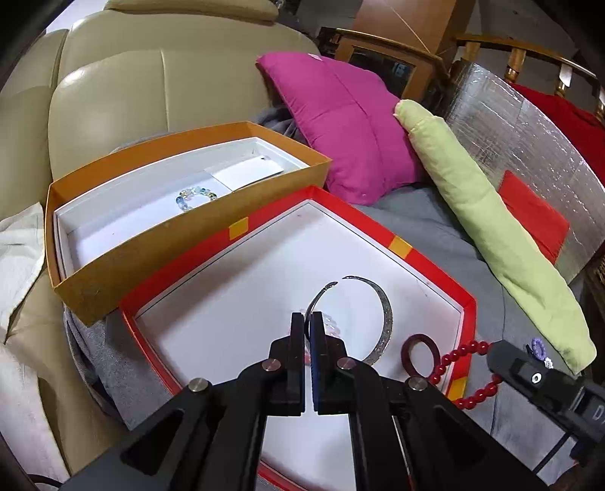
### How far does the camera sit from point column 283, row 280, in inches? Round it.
The camera is 9 inches from point column 283, row 280.

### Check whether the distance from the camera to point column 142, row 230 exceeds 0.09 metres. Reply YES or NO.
YES.

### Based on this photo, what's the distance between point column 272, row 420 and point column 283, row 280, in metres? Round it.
Somewhere around 0.13 metres.

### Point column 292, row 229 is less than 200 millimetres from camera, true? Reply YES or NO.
NO.

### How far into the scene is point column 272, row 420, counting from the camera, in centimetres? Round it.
Roughly 13 centimetres from the viewpoint.

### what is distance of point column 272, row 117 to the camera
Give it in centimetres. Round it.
43 centimetres, roughly.

